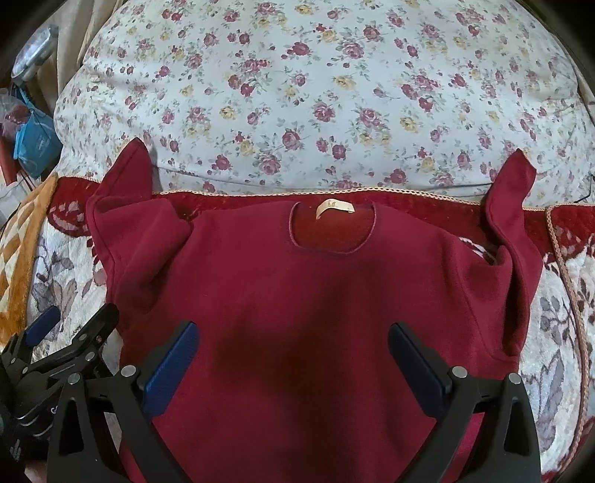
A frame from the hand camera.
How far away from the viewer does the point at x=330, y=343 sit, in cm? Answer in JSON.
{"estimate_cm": 16.2}
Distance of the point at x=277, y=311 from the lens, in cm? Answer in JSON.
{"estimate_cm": 18.2}
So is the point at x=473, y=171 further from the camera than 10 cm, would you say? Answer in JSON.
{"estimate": true}
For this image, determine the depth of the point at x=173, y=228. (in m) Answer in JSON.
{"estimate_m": 0.235}
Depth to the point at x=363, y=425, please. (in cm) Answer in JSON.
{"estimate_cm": 11.7}
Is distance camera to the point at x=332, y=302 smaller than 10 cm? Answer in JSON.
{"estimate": false}
